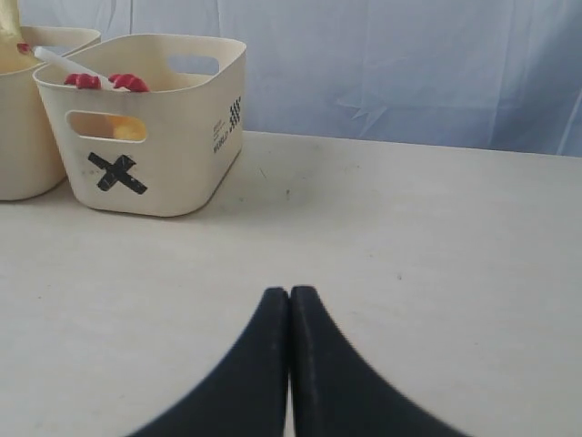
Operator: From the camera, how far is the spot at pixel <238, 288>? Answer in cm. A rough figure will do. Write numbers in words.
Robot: Forty centimetres.
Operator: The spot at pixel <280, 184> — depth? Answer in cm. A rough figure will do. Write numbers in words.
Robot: Fifty-six centimetres.
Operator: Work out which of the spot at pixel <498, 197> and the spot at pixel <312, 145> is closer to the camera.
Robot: The spot at pixel <498, 197>.
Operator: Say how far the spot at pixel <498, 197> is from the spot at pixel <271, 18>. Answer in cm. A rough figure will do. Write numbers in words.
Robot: Forty-five centimetres.
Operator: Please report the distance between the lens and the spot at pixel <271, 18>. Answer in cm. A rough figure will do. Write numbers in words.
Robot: Seventy-four centimetres.
